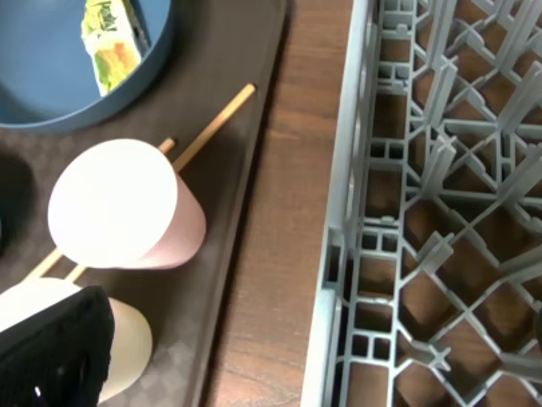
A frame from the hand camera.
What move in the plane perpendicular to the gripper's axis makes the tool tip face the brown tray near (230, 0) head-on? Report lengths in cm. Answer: left by 8.3 cm, up by 4.2 cm
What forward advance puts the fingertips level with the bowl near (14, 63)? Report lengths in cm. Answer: roughly 32.1 cm
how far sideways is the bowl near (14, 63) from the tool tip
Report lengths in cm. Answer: left by 27.8 cm
